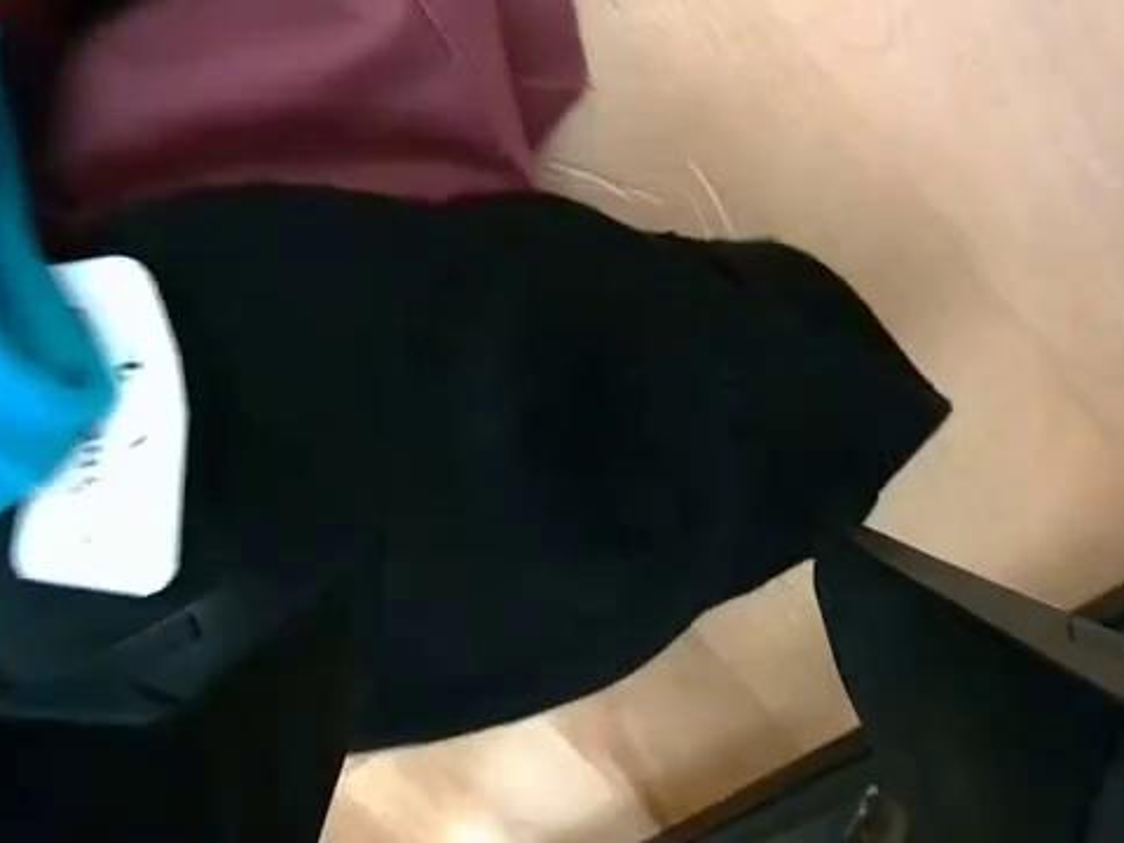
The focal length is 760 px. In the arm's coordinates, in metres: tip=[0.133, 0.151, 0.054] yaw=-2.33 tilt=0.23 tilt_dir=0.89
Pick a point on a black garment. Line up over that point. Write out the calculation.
Black garment: pixel (544, 399)
Where the gripper would land: (640, 462)
Offset right in the picture ≈ -0.017 m
Offset up in the picture ≈ 0.012 m
Picture right, in the arm's axes = (cos(yaw), sin(yaw)) = (cos(-2.33), sin(-2.33)) = (-0.688, -0.725)
Picture up, in the arm's axes = (-sin(yaw), cos(yaw)) = (0.725, -0.688)
Move = offset right · picture right + offset up · picture up = -0.017 · (-0.688, -0.725) + 0.012 · (0.725, -0.688) = (0.020, 0.004) m
New position = tip + move = (0.133, 0.151) + (0.020, 0.004) = (0.153, 0.155) m
Distance to move = √(0.020² + 0.004²) = 0.02040 m
Lined up before moving (within 0.02 m)? 0.02040 ≥ 0.02, so no
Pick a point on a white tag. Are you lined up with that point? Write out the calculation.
White tag: pixel (122, 518)
Where the gripper would land: (640, 462)
Offset right in the picture ≈ -0.079 m
Offset up in the picture ≈ -0.002 m
Picture right, in the arm's axes = (cos(yaw), sin(yaw)) = (cos(-2.33), sin(-2.33)) = (-0.688, -0.725)
Picture up, in the arm's axes = (-sin(yaw), cos(yaw)) = (0.725, -0.688)
Move = offset right · picture right + offset up · picture up = -0.079 · (-0.688, -0.725) + (-0.002) · (0.725, -0.688) = (0.053, 0.059) m
New position = tip + move = (0.133, 0.151) + (0.053, 0.059) = (0.186, 0.210) m
Distance to move = √(0.053² + 0.059²) = 0.079 m
Lined up (within 0.02 m)? 0.079 ≥ 0.02, so no
